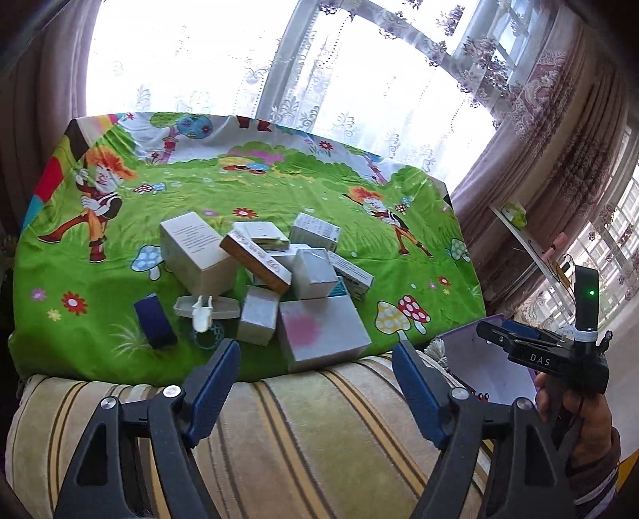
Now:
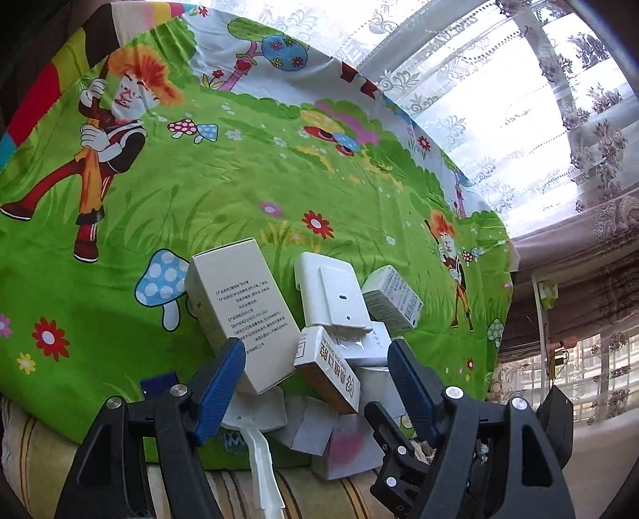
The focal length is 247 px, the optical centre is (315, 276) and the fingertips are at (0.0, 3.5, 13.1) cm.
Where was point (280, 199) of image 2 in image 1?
[214, 206]
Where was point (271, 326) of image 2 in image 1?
[208, 240]
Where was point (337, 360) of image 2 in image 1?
[252, 244]
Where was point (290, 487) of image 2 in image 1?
[269, 385]
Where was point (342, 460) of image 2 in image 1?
[303, 340]
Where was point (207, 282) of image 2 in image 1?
[168, 229]
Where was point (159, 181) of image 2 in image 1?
[136, 216]
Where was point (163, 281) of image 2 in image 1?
[148, 259]
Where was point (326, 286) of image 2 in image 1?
[248, 228]
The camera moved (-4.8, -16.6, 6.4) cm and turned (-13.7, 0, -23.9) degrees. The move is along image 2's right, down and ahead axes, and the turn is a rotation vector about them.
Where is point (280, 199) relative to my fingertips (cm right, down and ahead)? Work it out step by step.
Match in image 1: (214, 206)
Lens distortion: too large to triangulate
Estimated depth ≈ 26.0 cm
Right of the camera ≈ -3.7 cm
Down from the camera ≈ -8.5 cm
Offset = (right, down, depth) − fingertips = (-3.7, -8.5, 26.0) − (0.0, 3.5, 13.1) = (-3.7, -12.0, 12.9) cm
Would the fingertips close on that exact spot? no
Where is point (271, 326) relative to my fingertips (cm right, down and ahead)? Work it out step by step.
Match in image 1: (208, 240)
Lens distortion: small
Corrected for the turn = (208, 240) rotated by (13.7, 0, 23.9) degrees = (237, 132)
Shift in y = 132 − 326 = -194 px
Pixels from centre = 132 − 276 = -144 px
Depth = (focal length × move down − pixels from centre × move ahead) ÷ shift = (247 × (-16.6) − (-144) × 6.4) ÷ (-194) = (-4100.2 − (-921.6)) ÷ (-194) = -3178.6 ÷ (-194) = 16.4 cm
Right of the camera ≈ -3.0 cm
Down from the camera ≈ 3.5 cm
Offset = (right, down, depth) − fingertips = (-3.0, 3.5, 16.4) − (0.0, 3.5, 13.1) = (-3.0, 0.0, 3.3) cm
Would the fingertips close on that exact spot? no
